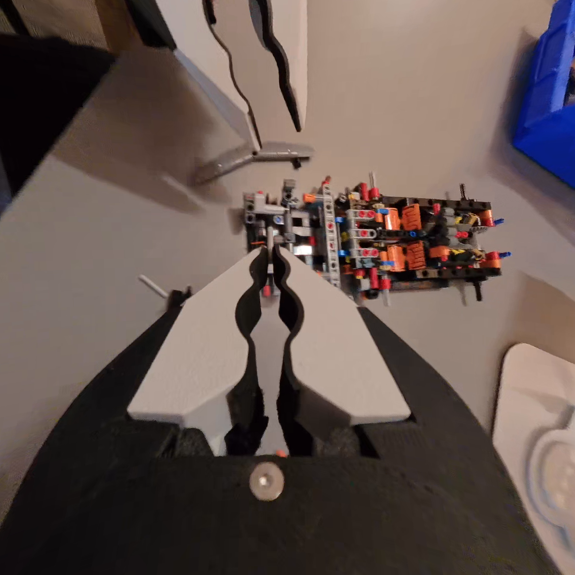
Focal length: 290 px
Give me the depth of the spot at 336,279.

~23.6 cm

Assess if the white rod seen at 153,285 is at a larger distance from the camera than the spot at 463,192.

no

What's the distance to the spot at 409,116 from the camera position?

~31.5 cm

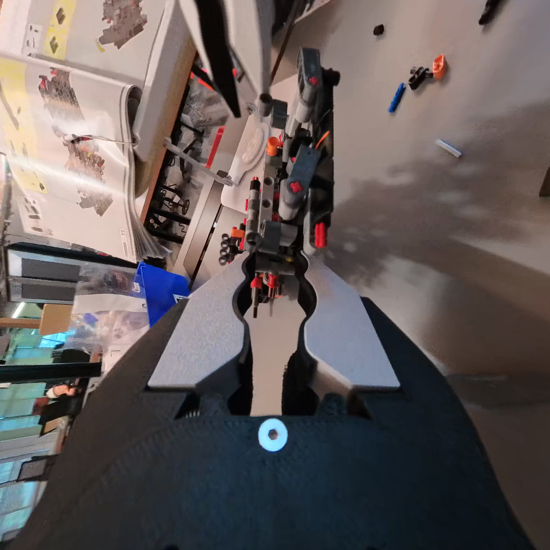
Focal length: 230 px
Give me the depth of the model seen at 282,208.

~10.1 cm

Assess if the spot at 136,374 is at a larger distance from the camera than the spot at 189,126.

no

What's the distance to the spot at 339,332 from the camera position?

~7.8 cm

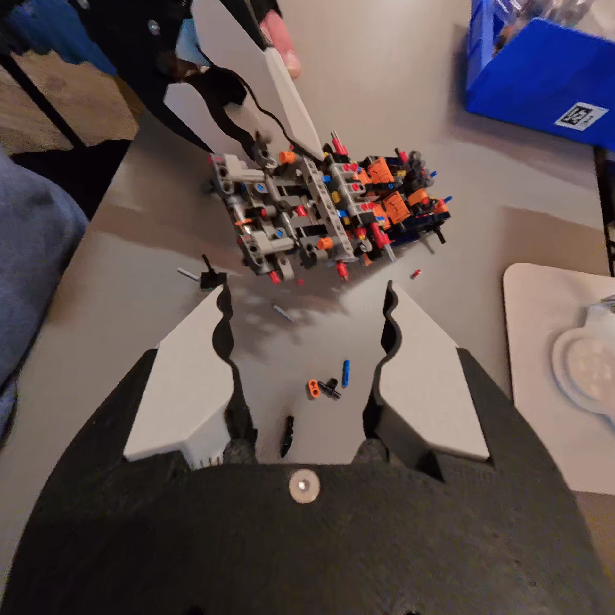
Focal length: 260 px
Give me the depth of the blue bin seen at 539,83.

~30.6 cm

Assess if the white mat seen at 549,332 is at a larger distance from the camera than the orange connector seen at 313,388.

yes

What's the distance to the partly built Lego model seen at 319,206 from the camera position?

~17.3 cm

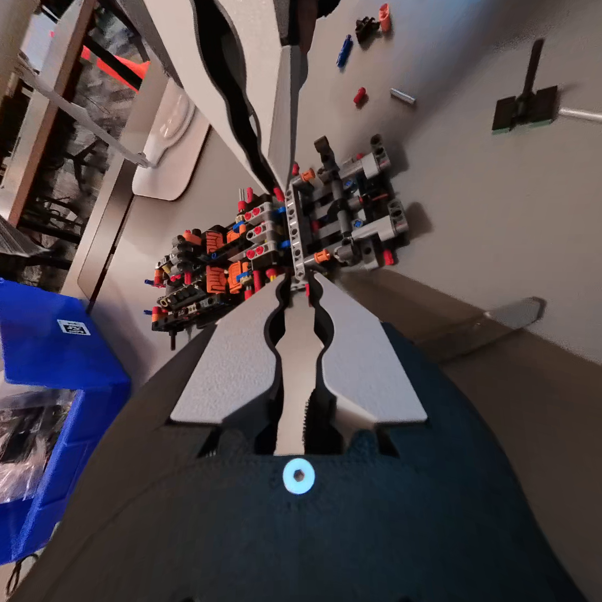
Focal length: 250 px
Give me the depth of the red pin seen at 360,95.

~19.0 cm

Assess if the grey axle seen at 402,97 is at a larger distance from the camera than the blue pin seen at 344,50.

no

What's the distance to the lego model seen at 228,254 from the camera position?

~19.9 cm

